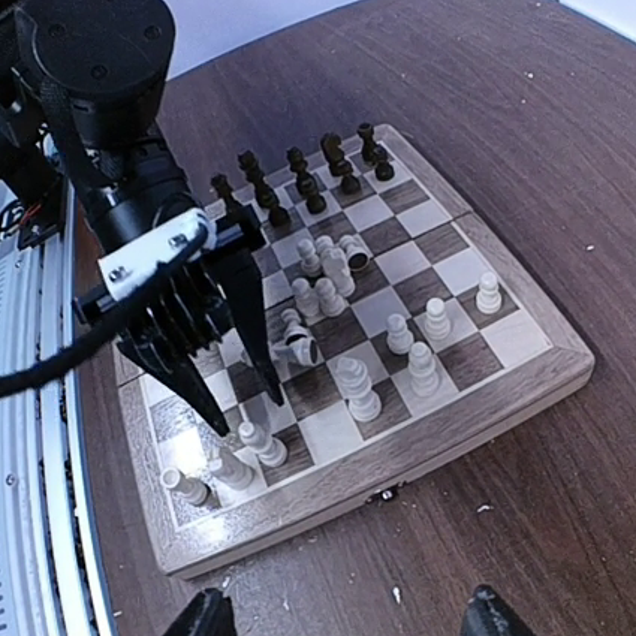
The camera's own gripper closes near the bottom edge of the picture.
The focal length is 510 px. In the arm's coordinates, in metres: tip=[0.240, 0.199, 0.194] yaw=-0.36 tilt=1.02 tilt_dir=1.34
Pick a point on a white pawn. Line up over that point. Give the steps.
White pawn: at (264, 445)
Spot straight below the gripper: (415, 629)
Gap right in the picture ≈ -0.075 m
Gap up in the picture ≈ 0.101 m
Picture right, in the arm's axes = (cos(yaw), sin(yaw)) = (cos(-0.36), sin(-0.36)) = (0.936, -0.352)
Picture up, in the arm's axes = (-sin(yaw), cos(yaw)) = (0.352, 0.936)
Move = gap right × picture right + gap up × picture up = -0.075 × (0.936, -0.352) + 0.101 × (0.352, 0.936) = (-0.035, 0.121) m
Target = tip + move = (0.240, 0.199) + (-0.035, 0.121) = (0.205, 0.320) m
Length of the move = √((-0.035)² + 0.121²) = 0.126 m
Lined up already (within 0.02 m)? 0.126 ≥ 0.02, so no
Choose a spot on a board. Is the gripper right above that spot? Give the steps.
Board: at (506, 362)
Spot straight below the gripper: (415, 629)
Gap right in the picture ≈ 0.065 m
Gap up in the picture ≈ 0.142 m
Picture right, in the arm's axes = (cos(yaw), sin(yaw)) = (cos(-0.36), sin(-0.36)) = (0.936, -0.352)
Picture up, in the arm's axes = (-sin(yaw), cos(yaw)) = (0.352, 0.936)
Move = gap right × picture right + gap up × picture up = 0.065 × (0.936, -0.352) + 0.142 × (0.352, 0.936) = (0.111, 0.110) m
Target = tip + move = (0.240, 0.199) + (0.111, 0.110) = (0.351, 0.309) m
Length of the move = √(0.111² + 0.110²) = 0.156 m
Lined up (within 0.02 m)? 0.156 ≥ 0.02, so no
